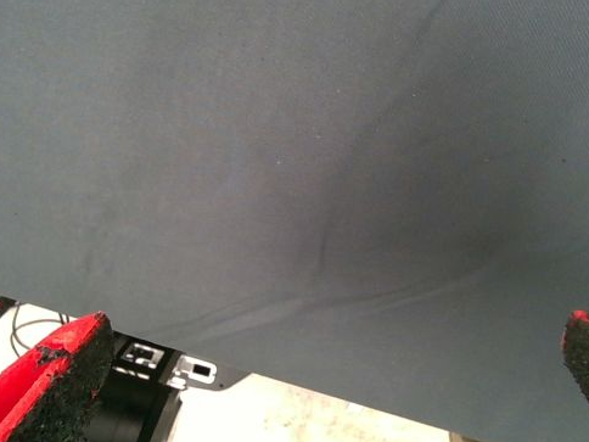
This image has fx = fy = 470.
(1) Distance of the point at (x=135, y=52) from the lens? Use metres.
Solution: 0.207
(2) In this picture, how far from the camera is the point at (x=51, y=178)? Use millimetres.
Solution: 238
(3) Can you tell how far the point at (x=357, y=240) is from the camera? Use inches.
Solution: 9.4
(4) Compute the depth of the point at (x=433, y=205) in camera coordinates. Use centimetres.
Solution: 22.7
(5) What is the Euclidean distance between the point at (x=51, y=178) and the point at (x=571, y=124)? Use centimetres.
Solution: 25.0
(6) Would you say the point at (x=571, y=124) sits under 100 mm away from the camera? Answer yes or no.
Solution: No
